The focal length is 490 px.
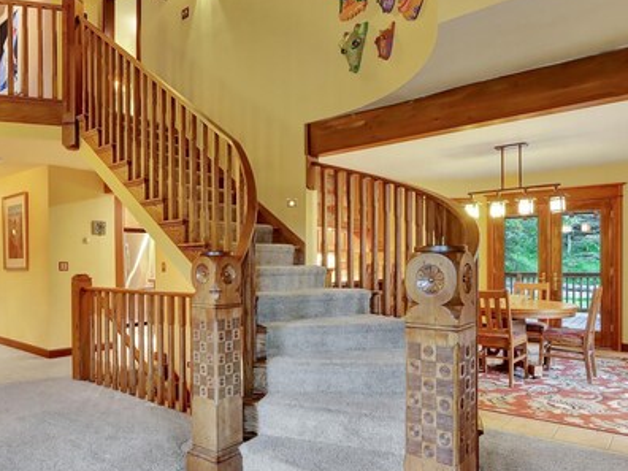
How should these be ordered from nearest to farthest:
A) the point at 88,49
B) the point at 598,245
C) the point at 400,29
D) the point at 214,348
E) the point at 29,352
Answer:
the point at 214,348 → the point at 400,29 → the point at 88,49 → the point at 29,352 → the point at 598,245

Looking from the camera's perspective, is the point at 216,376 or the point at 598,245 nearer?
the point at 216,376

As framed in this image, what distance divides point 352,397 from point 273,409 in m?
0.45

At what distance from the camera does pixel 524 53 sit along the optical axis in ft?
10.8

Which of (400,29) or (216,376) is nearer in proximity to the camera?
(216,376)

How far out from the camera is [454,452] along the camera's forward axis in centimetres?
165

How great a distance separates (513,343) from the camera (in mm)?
4876

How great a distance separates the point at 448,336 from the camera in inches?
65.8

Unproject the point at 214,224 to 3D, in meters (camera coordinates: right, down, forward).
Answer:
(-0.70, -0.07, 3.35)

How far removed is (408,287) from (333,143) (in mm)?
2782

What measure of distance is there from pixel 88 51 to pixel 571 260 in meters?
7.11

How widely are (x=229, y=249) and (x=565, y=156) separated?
17.5 feet

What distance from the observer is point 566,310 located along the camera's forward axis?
5.02 metres

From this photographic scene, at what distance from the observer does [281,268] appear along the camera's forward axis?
148 inches

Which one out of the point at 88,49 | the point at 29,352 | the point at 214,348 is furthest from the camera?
the point at 29,352

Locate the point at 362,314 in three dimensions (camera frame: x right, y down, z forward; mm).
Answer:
(364, 624, 3808)

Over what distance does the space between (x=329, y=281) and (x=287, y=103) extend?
66.8 inches

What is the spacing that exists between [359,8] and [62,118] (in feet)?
9.29

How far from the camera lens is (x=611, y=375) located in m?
5.41

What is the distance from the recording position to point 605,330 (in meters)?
7.24

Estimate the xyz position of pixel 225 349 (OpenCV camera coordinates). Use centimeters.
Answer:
(-45, 58, 240)

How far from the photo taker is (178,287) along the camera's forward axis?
655 cm

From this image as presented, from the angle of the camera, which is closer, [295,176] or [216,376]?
[216,376]
